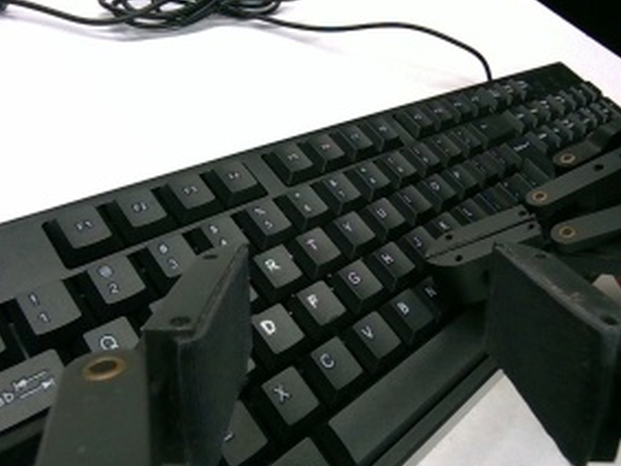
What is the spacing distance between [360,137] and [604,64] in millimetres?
390

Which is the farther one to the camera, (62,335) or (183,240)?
(183,240)

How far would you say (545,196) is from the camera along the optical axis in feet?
0.575

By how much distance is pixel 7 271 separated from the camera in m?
0.137

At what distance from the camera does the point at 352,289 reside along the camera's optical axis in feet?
0.533

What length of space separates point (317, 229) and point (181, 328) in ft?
0.365

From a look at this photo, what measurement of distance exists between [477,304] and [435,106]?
0.125 meters

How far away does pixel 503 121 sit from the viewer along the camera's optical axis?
0.272 metres

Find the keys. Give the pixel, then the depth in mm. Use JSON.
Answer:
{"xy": [371, 344], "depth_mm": 153}

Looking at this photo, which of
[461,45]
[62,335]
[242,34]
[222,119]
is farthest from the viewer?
[461,45]

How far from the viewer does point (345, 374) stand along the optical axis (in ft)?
0.471

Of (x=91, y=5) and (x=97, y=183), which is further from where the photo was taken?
(x=91, y=5)

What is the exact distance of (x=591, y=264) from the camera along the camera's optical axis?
0.515 feet

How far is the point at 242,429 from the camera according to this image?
12.6 centimetres

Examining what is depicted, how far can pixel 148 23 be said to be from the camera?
0.863ft

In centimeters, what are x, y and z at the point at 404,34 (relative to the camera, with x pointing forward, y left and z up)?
(36.2, -7.2, 15.1)

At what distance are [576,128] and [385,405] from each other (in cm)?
24.7

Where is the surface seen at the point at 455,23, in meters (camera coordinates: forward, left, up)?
(0.409, -0.126, 0.182)
